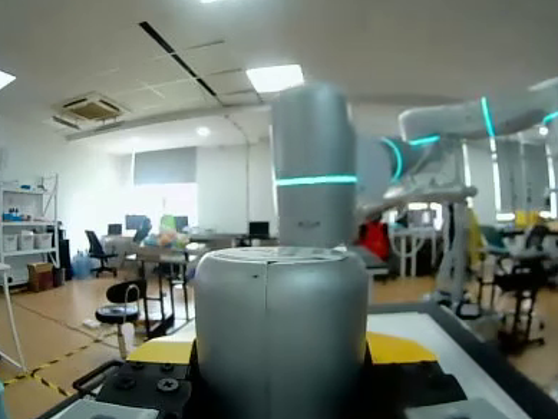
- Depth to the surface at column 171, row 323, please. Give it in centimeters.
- The surface at column 171, row 323 sits about 256.9 cm away.
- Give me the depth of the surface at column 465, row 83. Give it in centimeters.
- 308.0 cm or so.
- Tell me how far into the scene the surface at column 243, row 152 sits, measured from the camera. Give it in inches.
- Approximately 197.6 in.
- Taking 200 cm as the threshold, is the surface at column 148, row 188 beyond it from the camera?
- Yes.
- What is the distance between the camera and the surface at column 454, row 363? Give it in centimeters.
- The depth is 41.4 cm.
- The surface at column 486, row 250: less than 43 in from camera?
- No.
